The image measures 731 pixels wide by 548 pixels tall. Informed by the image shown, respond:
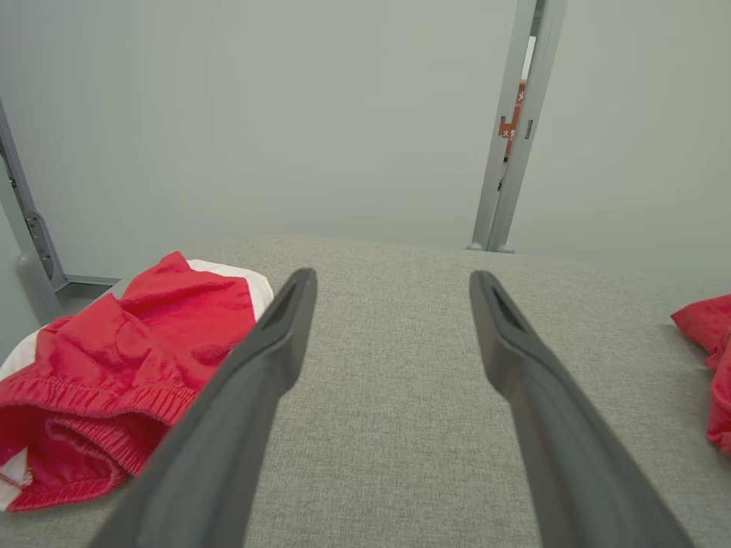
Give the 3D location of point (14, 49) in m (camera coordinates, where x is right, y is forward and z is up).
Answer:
(-0.654, 0.664, 0.418)

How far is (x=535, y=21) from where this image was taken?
60.0 centimetres

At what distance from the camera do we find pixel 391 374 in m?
0.28

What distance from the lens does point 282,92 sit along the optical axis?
674 millimetres

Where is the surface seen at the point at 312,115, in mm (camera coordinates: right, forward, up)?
(-99, 690, 299)

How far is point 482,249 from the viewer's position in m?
0.80

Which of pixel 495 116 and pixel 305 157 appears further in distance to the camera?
pixel 305 157

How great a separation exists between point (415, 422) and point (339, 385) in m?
0.06

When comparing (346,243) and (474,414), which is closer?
(474,414)

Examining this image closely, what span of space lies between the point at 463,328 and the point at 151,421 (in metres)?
0.23

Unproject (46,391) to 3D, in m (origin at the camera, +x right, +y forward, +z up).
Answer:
(-0.155, 0.183, -0.057)

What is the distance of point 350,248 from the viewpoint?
45.8 centimetres

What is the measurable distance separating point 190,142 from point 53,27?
297 millimetres

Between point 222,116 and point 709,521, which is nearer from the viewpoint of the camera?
point 709,521

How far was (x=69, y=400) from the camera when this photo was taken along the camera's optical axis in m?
0.19

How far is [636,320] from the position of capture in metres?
0.34

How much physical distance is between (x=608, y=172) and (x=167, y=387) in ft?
2.66

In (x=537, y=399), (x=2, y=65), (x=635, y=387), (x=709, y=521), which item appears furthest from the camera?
(x=2, y=65)

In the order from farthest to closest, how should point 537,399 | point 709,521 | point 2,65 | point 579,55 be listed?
point 2,65 > point 579,55 > point 709,521 > point 537,399

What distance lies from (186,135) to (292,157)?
20.8 cm

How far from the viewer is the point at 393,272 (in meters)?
0.41

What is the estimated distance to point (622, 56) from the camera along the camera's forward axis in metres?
0.60

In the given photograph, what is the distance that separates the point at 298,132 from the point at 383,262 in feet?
1.34
